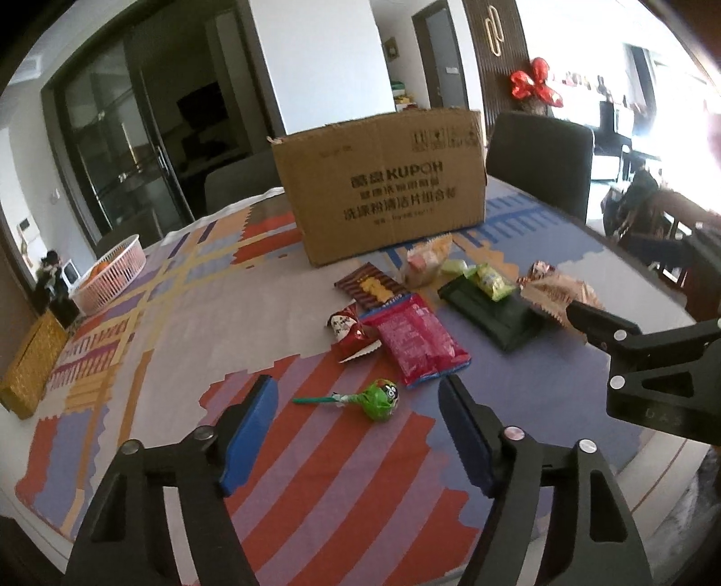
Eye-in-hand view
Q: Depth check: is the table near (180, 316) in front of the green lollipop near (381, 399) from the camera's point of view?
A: no
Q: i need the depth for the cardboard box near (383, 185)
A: 26.9 cm
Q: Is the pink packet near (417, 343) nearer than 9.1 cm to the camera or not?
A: no
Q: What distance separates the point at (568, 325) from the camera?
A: 16.1 cm
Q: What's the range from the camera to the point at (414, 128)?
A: 23.3 cm
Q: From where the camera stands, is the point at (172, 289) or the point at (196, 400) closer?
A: the point at (196, 400)
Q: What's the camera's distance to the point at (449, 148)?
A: 25.0 cm
